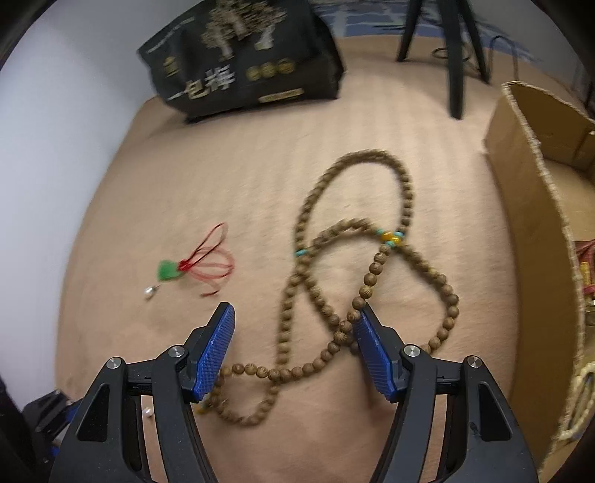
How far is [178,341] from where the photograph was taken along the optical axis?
0.487ft

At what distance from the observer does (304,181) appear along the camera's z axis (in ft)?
0.528

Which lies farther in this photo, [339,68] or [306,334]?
[339,68]

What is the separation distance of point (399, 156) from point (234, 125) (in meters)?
0.178

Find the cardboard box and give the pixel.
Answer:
(531, 207)

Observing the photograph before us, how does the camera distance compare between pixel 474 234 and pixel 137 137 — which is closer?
pixel 474 234

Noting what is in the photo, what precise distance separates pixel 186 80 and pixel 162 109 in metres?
0.216

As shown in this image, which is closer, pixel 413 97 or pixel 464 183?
pixel 464 183

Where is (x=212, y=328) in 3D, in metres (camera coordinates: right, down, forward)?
(-0.035, 0.036, 0.093)

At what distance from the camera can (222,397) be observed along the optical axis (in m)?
0.121

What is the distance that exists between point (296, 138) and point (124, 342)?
0.849 feet

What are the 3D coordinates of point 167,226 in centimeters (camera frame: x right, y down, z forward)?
(-12.1, -2.0, 19.8)

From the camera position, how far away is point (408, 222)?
0.404ft

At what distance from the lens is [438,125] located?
0.465 ft

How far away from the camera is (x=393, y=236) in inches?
4.77

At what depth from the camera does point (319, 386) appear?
10.8 cm

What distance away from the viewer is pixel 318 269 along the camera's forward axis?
0.133 metres

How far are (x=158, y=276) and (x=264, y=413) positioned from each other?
0.145m
